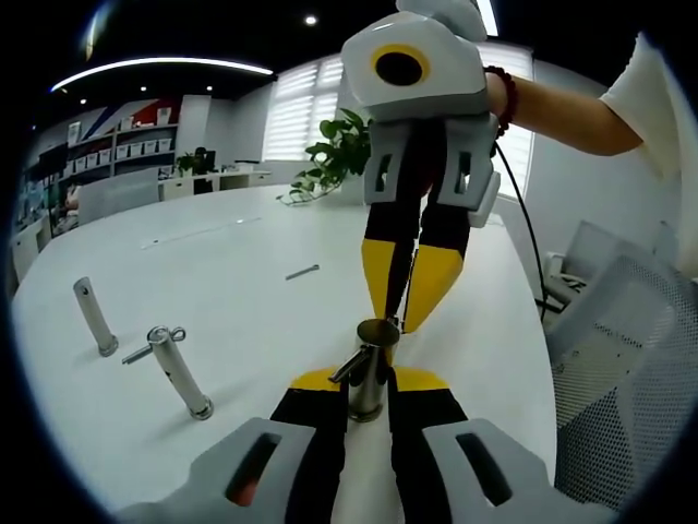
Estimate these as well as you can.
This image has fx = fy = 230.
<question>What's the camera's distance to the cotter pin seen at (347, 368)?
[a] 13.7 centimetres [b] 9.0 centimetres</question>
<answer>[b] 9.0 centimetres</answer>
<question>What's the camera's distance to the spot at pixel (247, 371)?
[a] 6.4 centimetres [b] 27.4 centimetres [c] 13.2 centimetres</question>
<answer>[c] 13.2 centimetres</answer>
<question>What's the camera's distance to the spot at pixel (520, 138)?
[a] 101.6 centimetres [b] 159.1 centimetres [c] 249.2 centimetres</question>
<answer>[b] 159.1 centimetres</answer>
<question>What's the camera's distance to the spot at pixel (551, 185)?
[a] 240.0 centimetres [b] 375.7 centimetres [c] 153.3 centimetres [d] 588.1 centimetres</question>
<answer>[c] 153.3 centimetres</answer>
